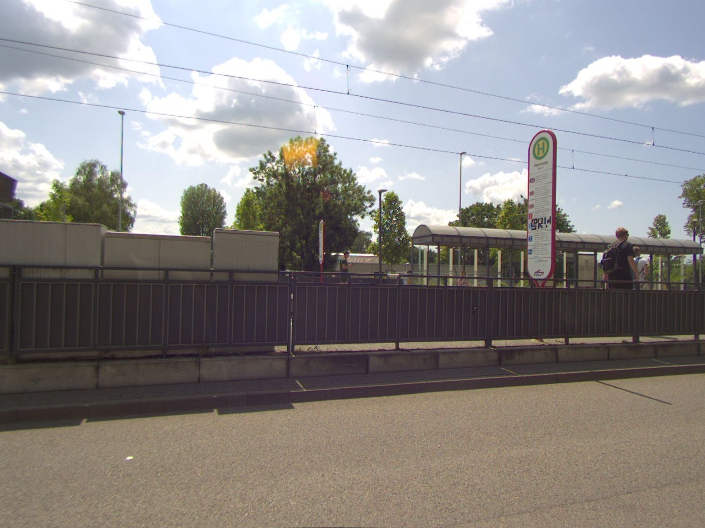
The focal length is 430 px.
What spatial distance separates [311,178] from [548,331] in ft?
146

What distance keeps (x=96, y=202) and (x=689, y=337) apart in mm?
60613

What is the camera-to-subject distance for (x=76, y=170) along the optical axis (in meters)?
55.4

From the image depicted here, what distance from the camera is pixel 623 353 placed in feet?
22.8

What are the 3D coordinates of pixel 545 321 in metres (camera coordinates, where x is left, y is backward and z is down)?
(-2.87, -6.57, 0.82)

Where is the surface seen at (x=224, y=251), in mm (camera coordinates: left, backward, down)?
(1483, -4954, -147)

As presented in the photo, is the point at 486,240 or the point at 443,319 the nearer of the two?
the point at 443,319

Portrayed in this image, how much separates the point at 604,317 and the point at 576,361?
1103 mm

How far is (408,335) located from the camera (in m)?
5.79

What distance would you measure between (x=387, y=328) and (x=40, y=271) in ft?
13.2

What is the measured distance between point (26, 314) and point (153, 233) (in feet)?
4.68

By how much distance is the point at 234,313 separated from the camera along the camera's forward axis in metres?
4.97

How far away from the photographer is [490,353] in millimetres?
6077

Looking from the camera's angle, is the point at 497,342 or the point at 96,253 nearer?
the point at 96,253

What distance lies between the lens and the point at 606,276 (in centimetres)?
846

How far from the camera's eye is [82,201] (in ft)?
165

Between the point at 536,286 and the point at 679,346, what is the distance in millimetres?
3058

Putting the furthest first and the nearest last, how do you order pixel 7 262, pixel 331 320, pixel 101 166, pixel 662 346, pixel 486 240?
pixel 101 166 > pixel 486 240 > pixel 662 346 > pixel 331 320 > pixel 7 262

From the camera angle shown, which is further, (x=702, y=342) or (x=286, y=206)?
(x=286, y=206)

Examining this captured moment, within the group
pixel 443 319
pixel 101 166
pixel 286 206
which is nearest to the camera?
pixel 443 319

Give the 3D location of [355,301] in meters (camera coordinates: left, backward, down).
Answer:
(-0.04, -5.53, 0.46)

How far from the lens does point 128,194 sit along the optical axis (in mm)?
56162

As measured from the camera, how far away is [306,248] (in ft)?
158
